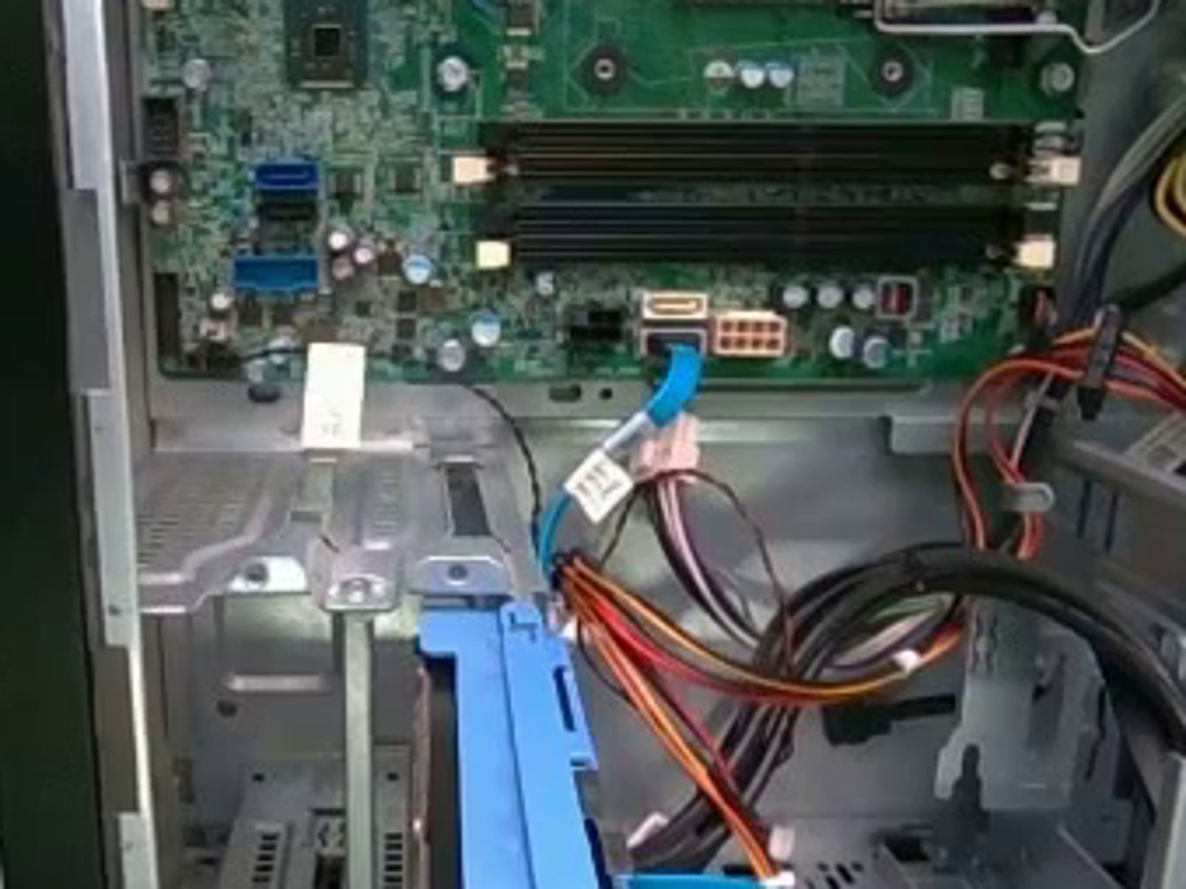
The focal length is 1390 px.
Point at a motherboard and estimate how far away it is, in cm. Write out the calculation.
Location: (526, 85)
Endpoints: (141, 56), (1082, 56)
Apparent size = 1082 - 141 = 941 px
True size: about 24.5 cm
Distance from the camera = focal length * true size / apparent size = 1390 * 24.5 / 941 = 36.2 cm
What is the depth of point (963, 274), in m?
0.377
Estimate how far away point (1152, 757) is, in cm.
30.8
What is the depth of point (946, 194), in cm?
36.7
